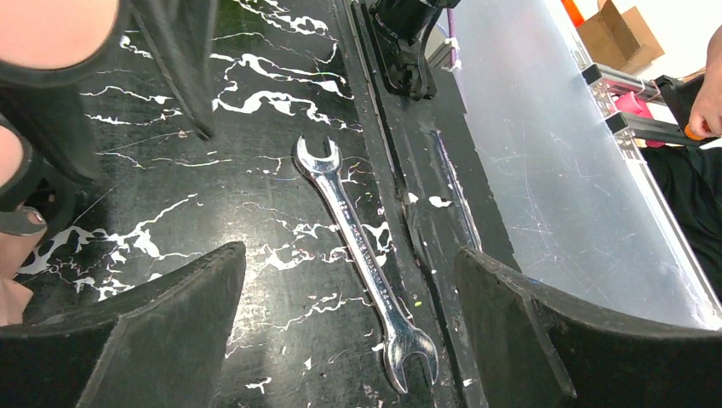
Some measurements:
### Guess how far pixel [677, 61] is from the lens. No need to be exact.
65 inches

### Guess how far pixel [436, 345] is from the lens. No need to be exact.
12 inches

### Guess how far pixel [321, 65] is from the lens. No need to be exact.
15 inches

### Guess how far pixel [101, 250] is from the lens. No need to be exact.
9 inches

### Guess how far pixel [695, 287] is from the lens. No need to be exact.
23 inches

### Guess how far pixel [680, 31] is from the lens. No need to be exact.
64 inches

